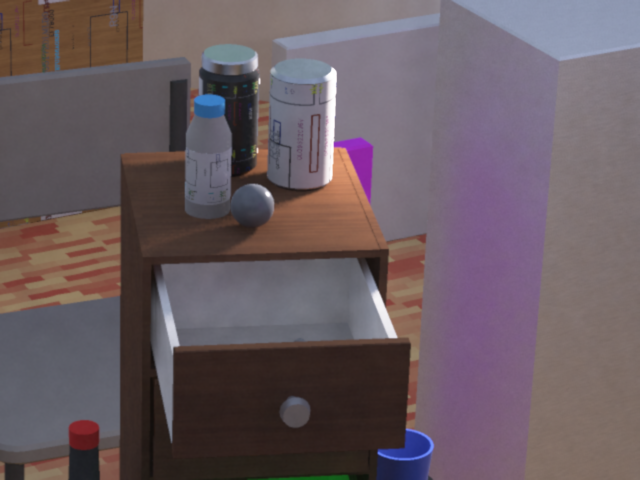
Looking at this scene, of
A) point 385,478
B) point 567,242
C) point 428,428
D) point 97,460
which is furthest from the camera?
point 428,428

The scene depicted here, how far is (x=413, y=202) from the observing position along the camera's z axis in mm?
5152

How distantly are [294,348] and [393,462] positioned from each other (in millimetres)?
599

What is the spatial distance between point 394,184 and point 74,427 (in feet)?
9.078

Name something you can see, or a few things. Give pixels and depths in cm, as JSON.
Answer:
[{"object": "bottle", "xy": [208, 160], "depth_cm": 236.3}, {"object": "ball", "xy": [252, 205], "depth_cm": 234.7}]

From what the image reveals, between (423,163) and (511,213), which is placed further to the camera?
(423,163)

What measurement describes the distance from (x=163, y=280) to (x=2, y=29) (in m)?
2.723

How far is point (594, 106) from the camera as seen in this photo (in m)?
3.561

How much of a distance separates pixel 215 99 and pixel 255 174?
153 mm

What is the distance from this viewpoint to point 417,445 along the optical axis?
2.795 metres

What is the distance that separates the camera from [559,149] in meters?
3.559

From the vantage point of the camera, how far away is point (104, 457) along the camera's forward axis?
14.060 feet

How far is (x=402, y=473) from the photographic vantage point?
8.996ft

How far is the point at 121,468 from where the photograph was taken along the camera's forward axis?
2.660m

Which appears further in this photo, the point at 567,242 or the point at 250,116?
the point at 567,242

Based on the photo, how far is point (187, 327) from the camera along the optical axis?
243.1cm

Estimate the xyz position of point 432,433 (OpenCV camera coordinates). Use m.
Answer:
(0.186, 0.320, 4.012)

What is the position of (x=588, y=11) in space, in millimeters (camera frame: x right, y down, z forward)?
(408, -347, 3685)
